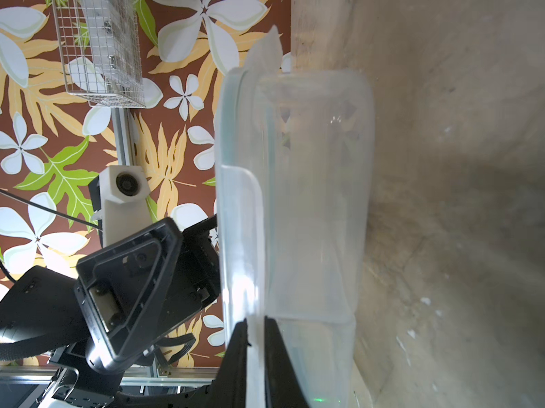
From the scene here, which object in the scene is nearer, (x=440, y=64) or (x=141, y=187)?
(x=440, y=64)

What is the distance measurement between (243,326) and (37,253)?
2.770 ft

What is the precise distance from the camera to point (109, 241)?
18.0cm

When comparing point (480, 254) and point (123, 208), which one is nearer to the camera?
point (480, 254)

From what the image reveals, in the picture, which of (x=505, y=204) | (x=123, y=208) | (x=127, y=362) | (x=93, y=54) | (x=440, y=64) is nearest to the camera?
(x=505, y=204)

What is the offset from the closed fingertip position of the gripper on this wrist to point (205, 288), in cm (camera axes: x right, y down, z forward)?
(-5.5, 2.2, 11.3)

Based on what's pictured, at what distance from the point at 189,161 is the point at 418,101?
55.1cm

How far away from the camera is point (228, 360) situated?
7.0 cm

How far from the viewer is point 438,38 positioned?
3.61 inches

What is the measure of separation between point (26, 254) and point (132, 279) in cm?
77.4

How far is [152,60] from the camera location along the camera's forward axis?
1.700 feet

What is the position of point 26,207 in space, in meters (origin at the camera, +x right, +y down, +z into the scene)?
(-0.675, 0.009, 0.570)

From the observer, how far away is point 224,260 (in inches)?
4.03

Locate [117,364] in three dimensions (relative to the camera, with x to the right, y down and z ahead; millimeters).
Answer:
(-91, 87, 126)

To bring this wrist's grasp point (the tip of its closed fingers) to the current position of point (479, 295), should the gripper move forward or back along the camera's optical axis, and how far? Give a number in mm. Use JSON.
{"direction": "back", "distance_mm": 17}

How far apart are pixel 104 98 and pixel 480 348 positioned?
605 mm

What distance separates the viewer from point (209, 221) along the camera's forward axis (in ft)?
0.654

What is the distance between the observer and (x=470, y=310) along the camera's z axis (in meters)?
0.081

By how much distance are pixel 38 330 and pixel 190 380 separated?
66.9cm

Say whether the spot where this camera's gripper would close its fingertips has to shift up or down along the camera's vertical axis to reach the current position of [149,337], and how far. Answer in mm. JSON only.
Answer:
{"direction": "down", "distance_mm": 25}

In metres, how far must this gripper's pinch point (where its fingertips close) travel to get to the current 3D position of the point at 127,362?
0.095

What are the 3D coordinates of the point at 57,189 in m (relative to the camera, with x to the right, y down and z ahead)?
(-0.578, -0.036, 0.565)

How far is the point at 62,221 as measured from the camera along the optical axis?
0.586m

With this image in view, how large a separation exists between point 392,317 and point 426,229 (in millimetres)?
52

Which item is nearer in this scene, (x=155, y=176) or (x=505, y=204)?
(x=505, y=204)

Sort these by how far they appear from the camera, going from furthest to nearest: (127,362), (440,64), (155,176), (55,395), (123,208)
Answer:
(155,176) → (55,395) → (123,208) → (127,362) → (440,64)

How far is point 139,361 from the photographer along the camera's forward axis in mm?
218
